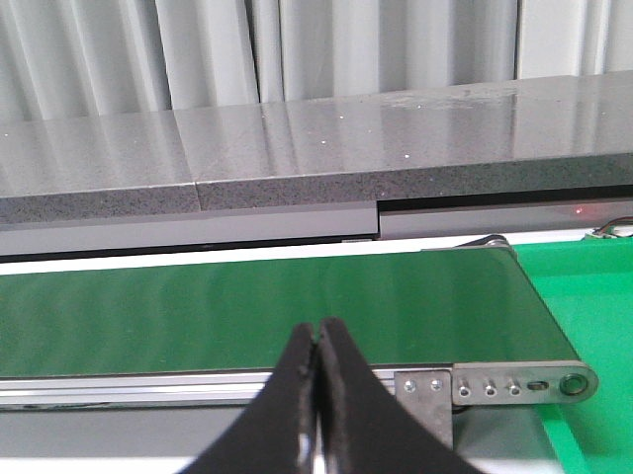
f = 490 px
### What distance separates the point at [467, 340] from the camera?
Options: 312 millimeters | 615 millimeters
312 millimeters

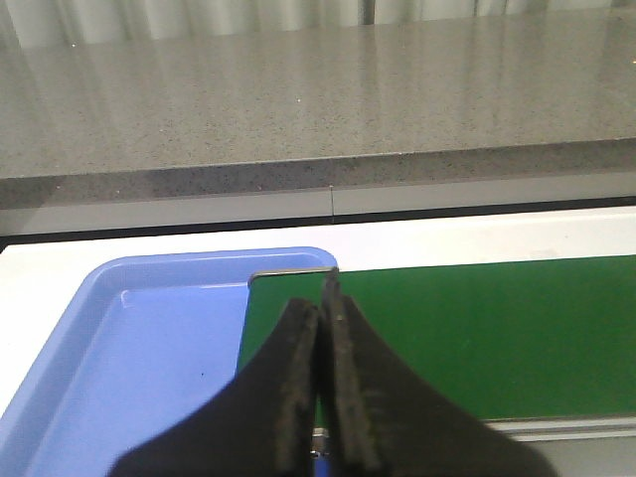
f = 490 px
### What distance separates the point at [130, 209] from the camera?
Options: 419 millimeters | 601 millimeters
601 millimeters

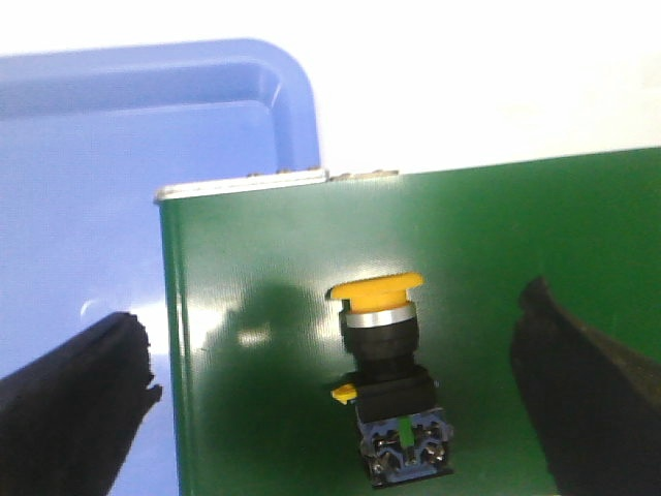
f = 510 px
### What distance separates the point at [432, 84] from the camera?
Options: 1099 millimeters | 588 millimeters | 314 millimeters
314 millimeters

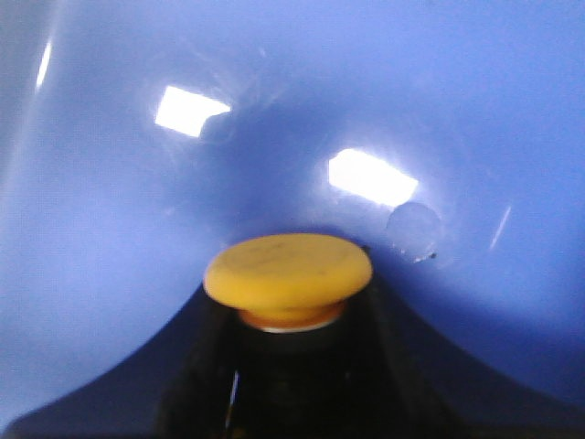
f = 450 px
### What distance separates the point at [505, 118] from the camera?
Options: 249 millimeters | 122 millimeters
122 millimeters

